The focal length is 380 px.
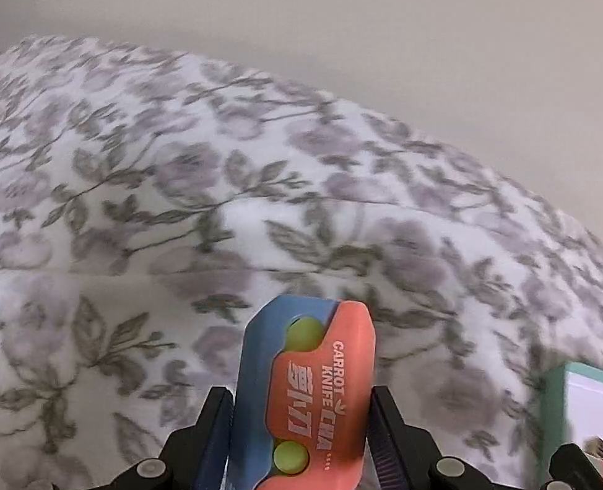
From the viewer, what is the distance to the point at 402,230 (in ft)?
1.053

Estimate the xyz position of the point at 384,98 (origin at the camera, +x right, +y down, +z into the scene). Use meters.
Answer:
(0.097, -0.174, 0.420)

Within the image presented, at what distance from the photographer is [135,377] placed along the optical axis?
0.218 meters

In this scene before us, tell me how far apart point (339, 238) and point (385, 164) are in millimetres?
116

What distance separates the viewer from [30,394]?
0.193 m

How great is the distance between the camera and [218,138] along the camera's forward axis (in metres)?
0.357

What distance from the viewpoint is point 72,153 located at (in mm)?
322

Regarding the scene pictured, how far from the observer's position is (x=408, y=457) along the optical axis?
77mm

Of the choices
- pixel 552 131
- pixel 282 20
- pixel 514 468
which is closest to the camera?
pixel 514 468

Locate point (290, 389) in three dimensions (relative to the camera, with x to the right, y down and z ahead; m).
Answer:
(-0.003, 0.041, 0.102)

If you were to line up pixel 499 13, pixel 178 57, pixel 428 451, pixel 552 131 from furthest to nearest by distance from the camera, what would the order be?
1. pixel 178 57
2. pixel 552 131
3. pixel 499 13
4. pixel 428 451

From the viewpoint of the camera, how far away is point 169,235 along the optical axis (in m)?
0.284

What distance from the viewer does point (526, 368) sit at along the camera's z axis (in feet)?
0.881

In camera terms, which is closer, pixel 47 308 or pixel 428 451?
pixel 428 451

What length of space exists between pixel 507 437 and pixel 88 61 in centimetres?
63.7

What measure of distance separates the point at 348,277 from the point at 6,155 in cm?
37.3

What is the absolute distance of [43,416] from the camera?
0.188 metres

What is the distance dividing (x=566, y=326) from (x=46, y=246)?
47.2cm

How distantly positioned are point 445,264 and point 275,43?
322mm

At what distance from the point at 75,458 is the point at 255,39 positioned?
46.4cm

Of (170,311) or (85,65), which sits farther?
(85,65)

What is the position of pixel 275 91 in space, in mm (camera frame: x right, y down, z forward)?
(-30, -180, 419)

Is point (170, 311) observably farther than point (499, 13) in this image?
No
